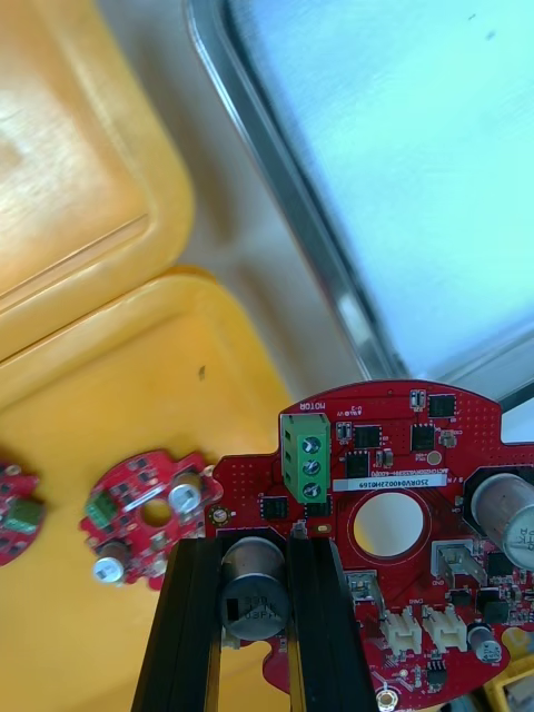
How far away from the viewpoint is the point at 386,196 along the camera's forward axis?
0.21 m

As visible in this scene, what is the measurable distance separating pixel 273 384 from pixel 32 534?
0.611ft

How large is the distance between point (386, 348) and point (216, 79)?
0.16m

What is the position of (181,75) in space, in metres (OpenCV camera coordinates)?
(-0.033, -0.119, 0.191)

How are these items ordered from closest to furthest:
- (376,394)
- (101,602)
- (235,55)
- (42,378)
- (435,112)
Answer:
(376,394) < (42,378) < (235,55) < (435,112) < (101,602)

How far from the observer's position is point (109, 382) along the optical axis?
232 millimetres

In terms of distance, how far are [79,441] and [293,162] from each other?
18.3cm

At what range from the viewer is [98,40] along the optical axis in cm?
12.7

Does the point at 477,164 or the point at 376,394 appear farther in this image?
the point at 477,164

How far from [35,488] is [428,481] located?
0.727 feet

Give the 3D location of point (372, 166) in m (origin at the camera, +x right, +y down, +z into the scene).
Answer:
(0.055, -0.086, 0.209)

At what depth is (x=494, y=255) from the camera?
0.757 feet

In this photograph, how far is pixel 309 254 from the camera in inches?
8.48

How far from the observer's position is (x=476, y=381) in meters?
0.25

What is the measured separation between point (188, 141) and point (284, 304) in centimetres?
9.1

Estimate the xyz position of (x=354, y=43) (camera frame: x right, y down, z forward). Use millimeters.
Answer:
(43, -133, 191)

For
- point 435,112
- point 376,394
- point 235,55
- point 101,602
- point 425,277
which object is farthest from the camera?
point 101,602

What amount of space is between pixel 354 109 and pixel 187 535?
9.58 inches

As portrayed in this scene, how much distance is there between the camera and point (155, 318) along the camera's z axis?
0.16 metres

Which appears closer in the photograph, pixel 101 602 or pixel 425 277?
pixel 425 277

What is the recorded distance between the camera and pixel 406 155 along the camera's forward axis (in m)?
0.21

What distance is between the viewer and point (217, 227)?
0.703ft
